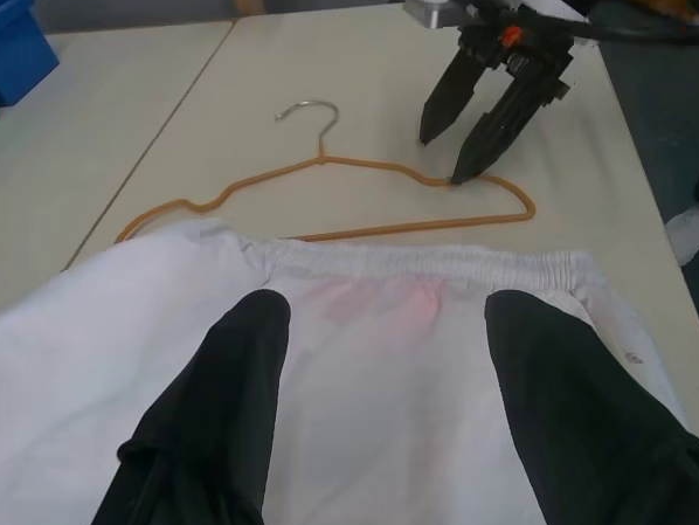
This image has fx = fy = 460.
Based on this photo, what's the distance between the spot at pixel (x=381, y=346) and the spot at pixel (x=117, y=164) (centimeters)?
Around 29.6 cm
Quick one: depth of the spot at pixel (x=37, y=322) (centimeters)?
Around 22.7 cm
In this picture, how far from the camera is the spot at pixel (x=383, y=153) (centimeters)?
Around 34.2 cm
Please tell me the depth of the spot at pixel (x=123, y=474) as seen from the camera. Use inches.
Around 2.4 in
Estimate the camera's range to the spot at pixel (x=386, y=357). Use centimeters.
Around 21.2 cm
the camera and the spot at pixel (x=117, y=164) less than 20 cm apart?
No
